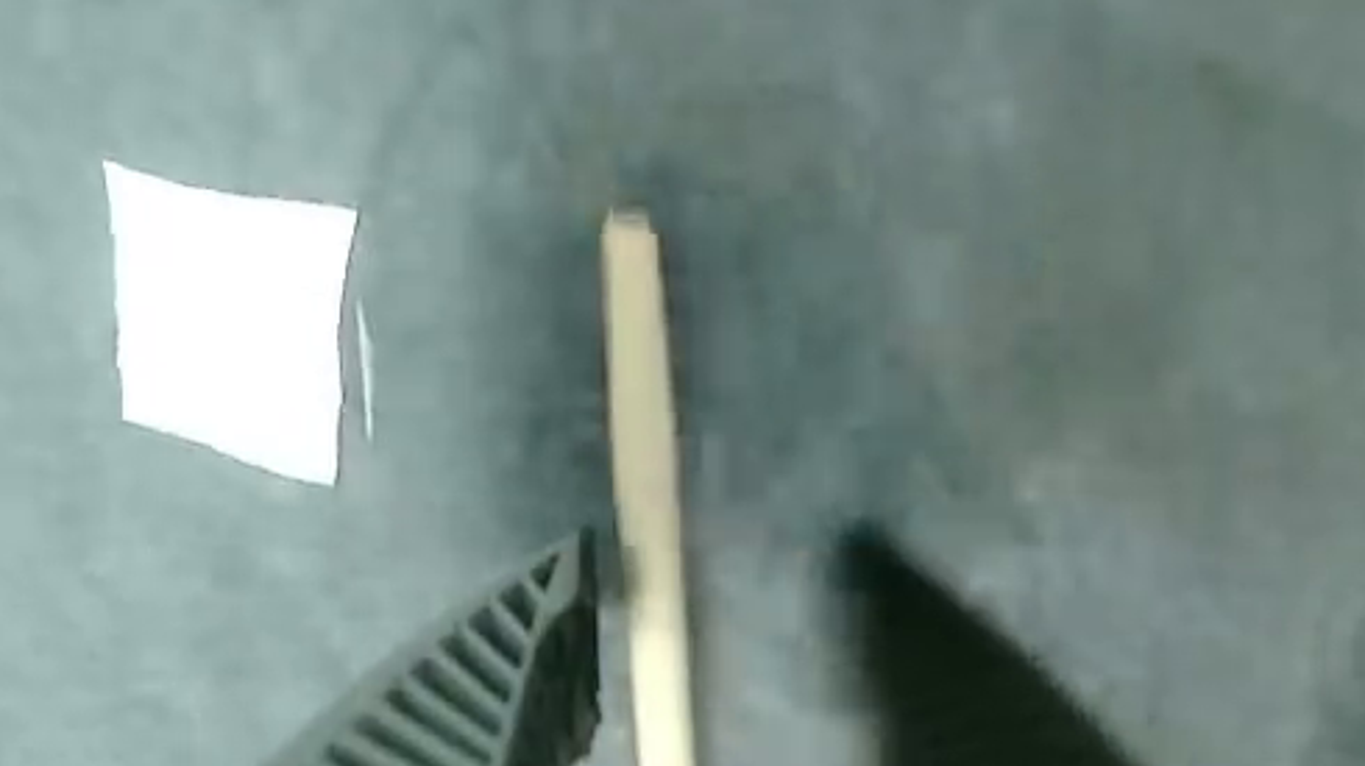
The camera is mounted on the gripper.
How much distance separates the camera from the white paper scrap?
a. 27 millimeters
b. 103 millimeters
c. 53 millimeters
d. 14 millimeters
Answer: b. 103 millimeters
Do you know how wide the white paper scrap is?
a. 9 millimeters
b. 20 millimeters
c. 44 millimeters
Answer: b. 20 millimeters
